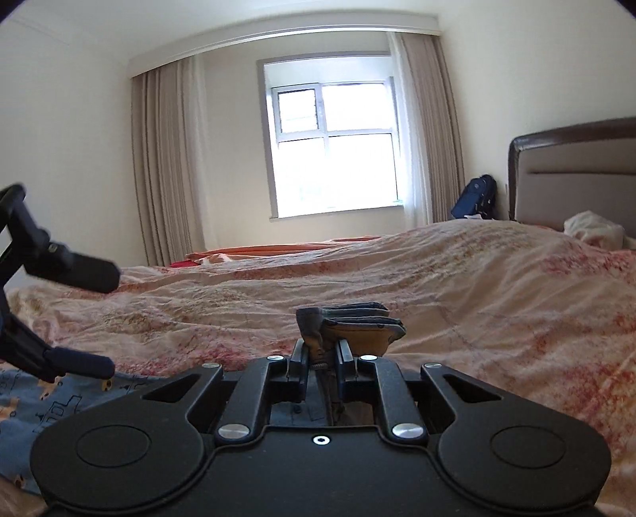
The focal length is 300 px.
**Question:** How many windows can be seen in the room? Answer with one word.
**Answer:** One

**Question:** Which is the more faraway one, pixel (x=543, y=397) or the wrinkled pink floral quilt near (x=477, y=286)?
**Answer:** The wrinkled pink floral quilt near (x=477, y=286).

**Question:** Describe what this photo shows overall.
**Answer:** A black gripper is holding a folded bundle of cloth over a bed in a bright bedroom. The bed has a rumpled, pale floral cover and a padded headboard on the right. Behind it are a window with beige curtains and a dark blue bag.

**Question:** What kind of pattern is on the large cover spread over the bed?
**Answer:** A reddish-pink floral pattern

